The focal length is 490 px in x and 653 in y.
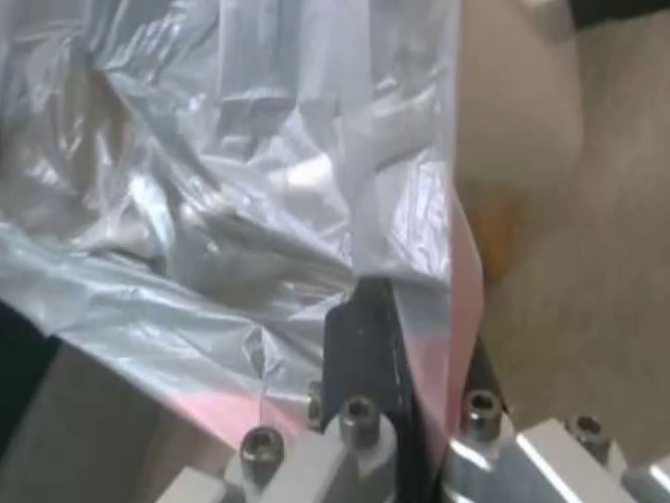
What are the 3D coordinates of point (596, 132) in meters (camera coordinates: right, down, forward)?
(0.333, -0.113, 0.617)

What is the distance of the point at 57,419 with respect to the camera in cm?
47.5

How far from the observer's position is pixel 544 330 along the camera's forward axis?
545 mm

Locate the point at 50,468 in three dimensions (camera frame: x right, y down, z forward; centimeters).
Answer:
(-27.6, 15.8, 46.9)

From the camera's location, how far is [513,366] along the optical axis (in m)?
0.543

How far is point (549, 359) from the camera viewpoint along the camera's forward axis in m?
0.527

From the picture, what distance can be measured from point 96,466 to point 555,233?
559mm

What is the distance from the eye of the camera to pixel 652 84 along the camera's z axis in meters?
0.608

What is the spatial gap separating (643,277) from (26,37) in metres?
0.565

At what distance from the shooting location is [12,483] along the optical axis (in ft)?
1.455

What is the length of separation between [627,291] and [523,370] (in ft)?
0.422

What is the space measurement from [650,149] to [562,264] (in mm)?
149

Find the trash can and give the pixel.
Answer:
(516,112)

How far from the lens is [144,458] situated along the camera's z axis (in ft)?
1.818

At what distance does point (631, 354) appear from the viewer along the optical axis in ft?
1.606
